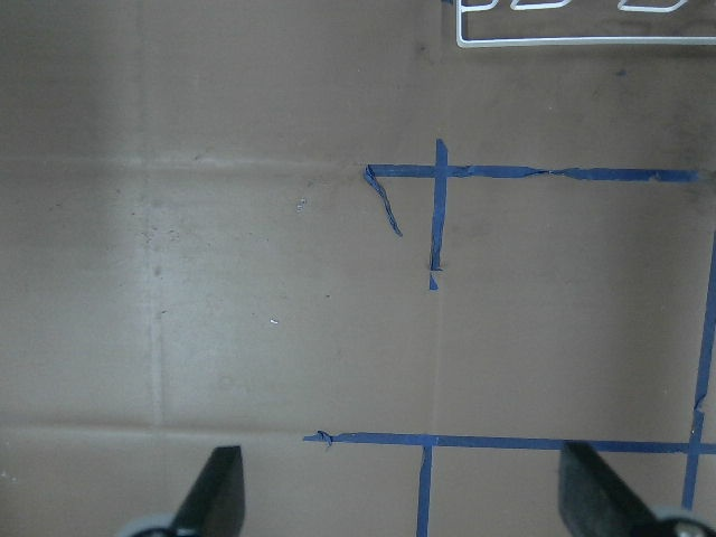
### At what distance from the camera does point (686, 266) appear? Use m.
0.444 m.

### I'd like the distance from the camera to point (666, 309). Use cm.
44.9 cm.

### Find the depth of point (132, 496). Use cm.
49.0 cm.

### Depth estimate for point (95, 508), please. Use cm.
49.2 cm.

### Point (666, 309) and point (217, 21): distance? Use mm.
453 mm.

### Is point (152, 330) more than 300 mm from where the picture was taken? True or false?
True.

